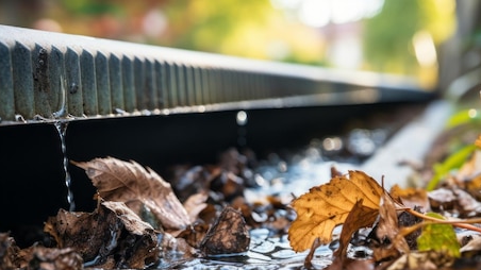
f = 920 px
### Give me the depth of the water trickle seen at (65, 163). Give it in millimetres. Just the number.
533

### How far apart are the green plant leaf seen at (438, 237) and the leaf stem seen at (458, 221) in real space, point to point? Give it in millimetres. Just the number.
15

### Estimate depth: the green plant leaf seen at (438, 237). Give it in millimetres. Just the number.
421

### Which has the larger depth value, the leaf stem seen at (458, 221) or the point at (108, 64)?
point at (108, 64)

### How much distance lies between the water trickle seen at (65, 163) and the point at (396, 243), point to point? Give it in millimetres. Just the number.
211

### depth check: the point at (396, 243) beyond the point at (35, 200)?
No.

